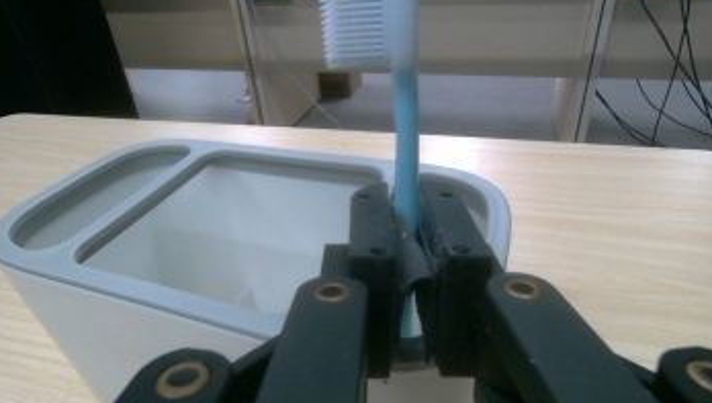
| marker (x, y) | not in view |
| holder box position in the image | x=183, y=242 |
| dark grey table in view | no |
